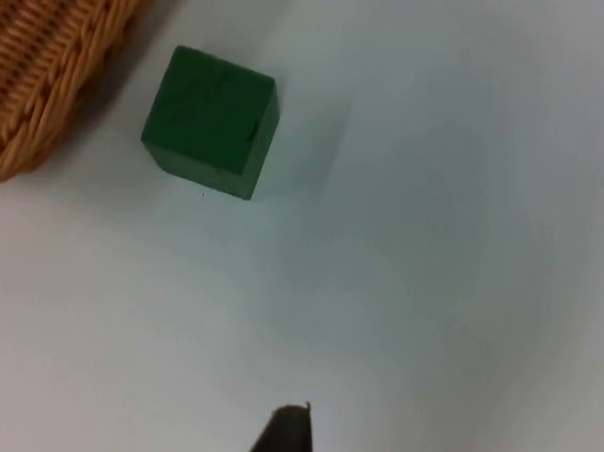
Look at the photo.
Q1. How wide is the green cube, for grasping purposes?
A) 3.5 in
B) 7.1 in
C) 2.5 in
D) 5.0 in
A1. C)

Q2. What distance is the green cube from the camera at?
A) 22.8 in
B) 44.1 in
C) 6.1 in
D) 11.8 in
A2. D)

